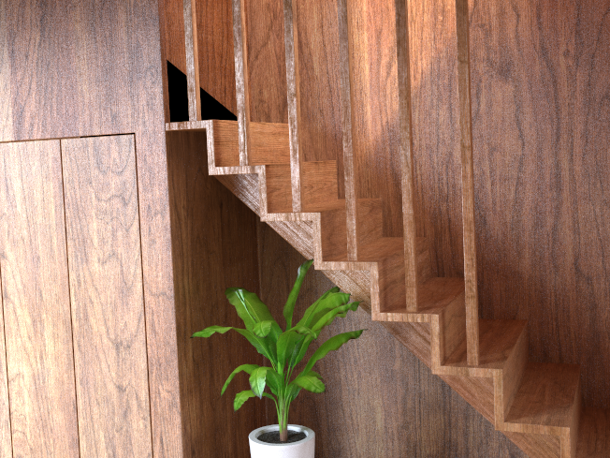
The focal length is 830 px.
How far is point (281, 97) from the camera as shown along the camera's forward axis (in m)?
3.85

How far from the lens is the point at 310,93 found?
3.80m

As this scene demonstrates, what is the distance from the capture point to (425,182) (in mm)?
3654

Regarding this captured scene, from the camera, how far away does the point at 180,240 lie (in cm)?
324

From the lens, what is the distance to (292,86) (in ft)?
9.78

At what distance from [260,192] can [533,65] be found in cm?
130

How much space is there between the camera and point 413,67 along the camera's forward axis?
11.9ft

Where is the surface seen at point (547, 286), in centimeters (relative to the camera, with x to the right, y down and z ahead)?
(100, 24, 352)

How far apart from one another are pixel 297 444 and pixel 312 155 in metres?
1.35

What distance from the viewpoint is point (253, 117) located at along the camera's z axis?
3906 mm

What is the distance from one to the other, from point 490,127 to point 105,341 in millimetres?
1827

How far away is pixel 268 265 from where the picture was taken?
395 cm

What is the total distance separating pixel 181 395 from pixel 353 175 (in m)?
1.11

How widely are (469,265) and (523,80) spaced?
3.41 ft

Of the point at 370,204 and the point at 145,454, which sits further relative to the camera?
the point at 370,204

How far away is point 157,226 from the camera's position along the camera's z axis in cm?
319

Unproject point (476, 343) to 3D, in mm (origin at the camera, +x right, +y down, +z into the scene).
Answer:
(575, 383, 2845)

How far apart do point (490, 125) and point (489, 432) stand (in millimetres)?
1316

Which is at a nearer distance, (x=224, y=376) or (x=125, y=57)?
(x=125, y=57)

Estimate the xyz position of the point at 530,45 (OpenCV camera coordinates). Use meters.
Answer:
(0.92, -0.75, 3.45)

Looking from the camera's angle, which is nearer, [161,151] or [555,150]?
[161,151]
